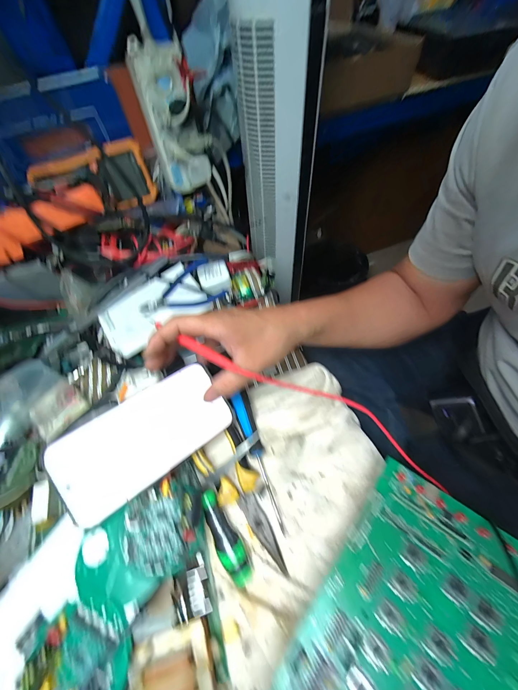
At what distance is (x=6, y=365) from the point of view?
349 millimetres

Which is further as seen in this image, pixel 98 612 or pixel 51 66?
pixel 51 66

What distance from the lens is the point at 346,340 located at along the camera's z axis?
1.097 ft

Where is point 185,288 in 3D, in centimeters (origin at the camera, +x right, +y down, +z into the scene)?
(-10.0, -7.8, 36.5)

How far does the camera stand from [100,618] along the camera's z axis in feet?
0.661

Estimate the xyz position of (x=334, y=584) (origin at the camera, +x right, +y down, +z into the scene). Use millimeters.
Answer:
(57, 183, 204)

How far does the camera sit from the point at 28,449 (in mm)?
294

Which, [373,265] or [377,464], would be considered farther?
[373,265]

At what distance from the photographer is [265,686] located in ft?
0.709

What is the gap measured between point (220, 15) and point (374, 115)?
1.318 feet

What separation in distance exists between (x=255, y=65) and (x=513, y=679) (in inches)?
28.28

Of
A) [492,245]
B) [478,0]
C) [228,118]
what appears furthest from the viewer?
[478,0]

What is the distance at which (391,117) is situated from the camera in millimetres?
692

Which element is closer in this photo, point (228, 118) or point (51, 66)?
point (51, 66)

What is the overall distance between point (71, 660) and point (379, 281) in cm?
45.8

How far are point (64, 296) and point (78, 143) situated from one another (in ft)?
0.797

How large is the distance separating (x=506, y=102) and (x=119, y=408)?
0.403 m

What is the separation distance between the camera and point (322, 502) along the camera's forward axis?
0.886 feet

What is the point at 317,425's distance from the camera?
300 millimetres

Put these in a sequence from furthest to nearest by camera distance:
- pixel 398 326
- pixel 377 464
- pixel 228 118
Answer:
pixel 228 118
pixel 398 326
pixel 377 464

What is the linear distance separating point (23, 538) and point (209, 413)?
0.217m

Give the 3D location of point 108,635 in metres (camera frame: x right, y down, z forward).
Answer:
(-0.110, 0.213, 0.196)

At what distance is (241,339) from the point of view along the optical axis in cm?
25.7
